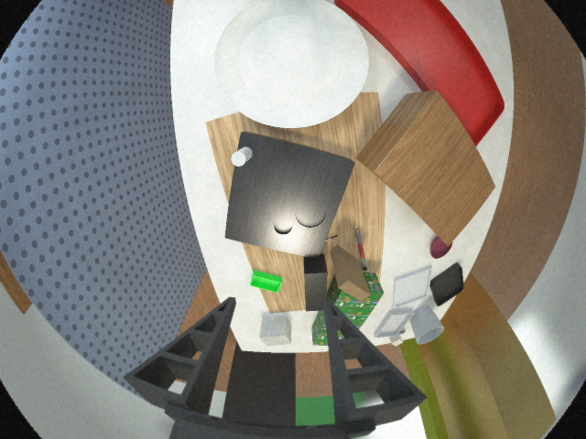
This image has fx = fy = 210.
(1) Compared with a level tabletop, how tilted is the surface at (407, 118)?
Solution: 90°
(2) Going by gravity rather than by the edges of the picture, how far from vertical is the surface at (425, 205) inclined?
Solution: 90°
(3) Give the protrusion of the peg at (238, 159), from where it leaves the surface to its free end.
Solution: 1.9 in
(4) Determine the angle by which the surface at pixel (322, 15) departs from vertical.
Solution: 64°
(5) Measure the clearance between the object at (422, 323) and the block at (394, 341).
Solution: 2.1 in
